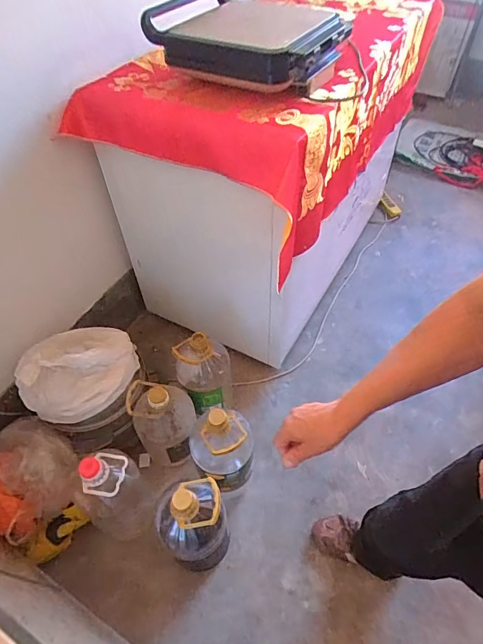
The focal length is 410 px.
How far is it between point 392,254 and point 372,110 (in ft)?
2.311

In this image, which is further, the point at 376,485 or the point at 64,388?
the point at 376,485

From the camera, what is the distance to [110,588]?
0.969m

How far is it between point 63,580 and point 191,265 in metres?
0.924

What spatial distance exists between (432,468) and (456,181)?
57.88 inches

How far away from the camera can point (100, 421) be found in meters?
1.032

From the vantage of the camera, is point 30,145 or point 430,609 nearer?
point 430,609

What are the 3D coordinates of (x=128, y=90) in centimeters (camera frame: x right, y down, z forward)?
(-26.7, -54.4, 96.0)

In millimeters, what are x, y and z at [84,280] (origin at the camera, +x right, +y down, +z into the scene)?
(-575, -151, 1489)

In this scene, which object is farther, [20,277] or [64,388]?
[20,277]

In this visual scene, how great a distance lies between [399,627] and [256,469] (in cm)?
47.0

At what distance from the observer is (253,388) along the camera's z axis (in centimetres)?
132.5

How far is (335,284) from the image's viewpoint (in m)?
1.575

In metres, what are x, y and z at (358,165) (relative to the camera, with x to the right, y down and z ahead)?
(0.340, -0.451, 1.178)

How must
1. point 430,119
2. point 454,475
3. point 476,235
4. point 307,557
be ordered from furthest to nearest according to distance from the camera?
1. point 430,119
2. point 476,235
3. point 307,557
4. point 454,475

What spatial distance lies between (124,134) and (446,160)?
5.809 ft

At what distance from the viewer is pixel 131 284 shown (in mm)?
1456

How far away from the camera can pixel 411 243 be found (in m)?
1.697

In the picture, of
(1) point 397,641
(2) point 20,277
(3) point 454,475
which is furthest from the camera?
(2) point 20,277

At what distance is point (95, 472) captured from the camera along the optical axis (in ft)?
2.791

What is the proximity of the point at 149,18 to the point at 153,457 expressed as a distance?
3.592 feet

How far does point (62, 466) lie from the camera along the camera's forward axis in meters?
0.973

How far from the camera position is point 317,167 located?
2.783ft
